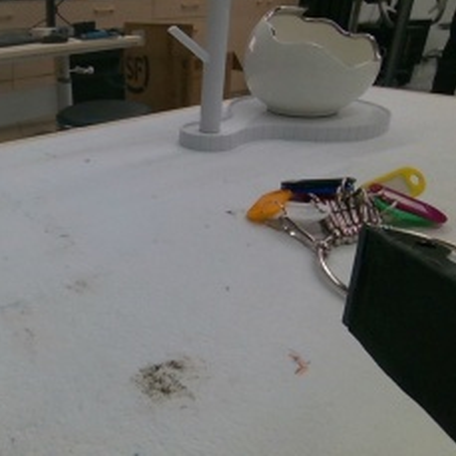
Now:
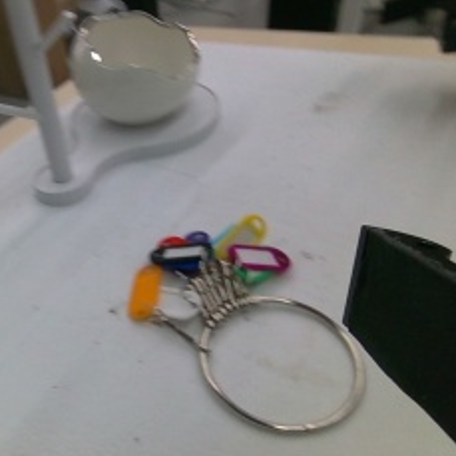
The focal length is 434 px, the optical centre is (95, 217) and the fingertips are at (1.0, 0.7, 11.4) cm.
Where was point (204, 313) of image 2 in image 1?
[330, 224]
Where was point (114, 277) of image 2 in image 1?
[239, 195]
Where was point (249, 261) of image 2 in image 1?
[396, 200]
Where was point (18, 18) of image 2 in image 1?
out of view
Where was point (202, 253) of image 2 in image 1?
[342, 181]
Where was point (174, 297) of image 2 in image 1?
[300, 208]
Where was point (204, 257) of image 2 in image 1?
[344, 184]
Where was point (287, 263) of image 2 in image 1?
[444, 220]
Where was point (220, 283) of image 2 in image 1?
[355, 209]
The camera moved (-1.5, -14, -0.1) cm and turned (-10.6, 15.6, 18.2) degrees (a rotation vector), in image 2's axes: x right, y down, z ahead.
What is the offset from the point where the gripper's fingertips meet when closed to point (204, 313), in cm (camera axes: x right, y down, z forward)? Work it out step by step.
Match in image 1: (330, 224)
Lens distortion: small
Corrected for the turn = (330, 224) rotated by (10.6, -15.6, -18.2) degrees = (179, 96)
Shift in y = 96 - 313 = -217 px
Pixels from centre = 96 - 217 = -121 px
Depth = (focal length * move down - pixels from centre * move ahead) / shift = (434 * (-14) - (-121) * (-0.1)) / (-217) = (-6076 - 12.1) / (-217) = -6088.1 / (-217) = 28.1 cm
Right of the camera = (x - centre x) * depth / focal length = (204 - 95) * 28.1 / 434 = 7.1 cm
Down from the camera = (y - centre y) * depth / focal length = (313 - 217) * 28.1 / 434 = 6.2 cm
Offset = (right, down, depth) - fingertips = (7.1, 6.2, 28.1) - (1.0, 0.7, 11.4) = (6.1, 5.5, 16.7) cm
Would closing now pinch that exact spot? no
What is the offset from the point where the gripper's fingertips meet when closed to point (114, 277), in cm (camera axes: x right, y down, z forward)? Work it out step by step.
Match in image 1: (239, 195)
Lens distortion: small
Corrected for the turn = (239, 195) rotated by (10.6, -15.6, -18.2) degrees = (94, 91)
Shift in y = 91 - 277 = -186 px
Pixels from centre = 91 - 217 = -126 px
Depth = (focal length * move down - pixels from centre * move ahead) / shift = (434 * (-14) - (-126) * (-0.1)) / (-186) = (-6076 - 12.6) / (-186) = -6088.6 / (-186) = 32.7 cm
Right of the camera = (x - centre x) * depth / focal length = (114 - 95) * 32.7 / 434 = 1.4 cm
Down from the camera = (y - centre y) * depth / focal length = (277 - 217) * 32.7 / 434 = 4.5 cm
Offset = (right, down, depth) - fingertips = (1.4, 4.5, 32.7) - (1.0, 0.7, 11.4) = (0.4, 3.8, 21.3) cm
Would closing now pinch that exact spot? no
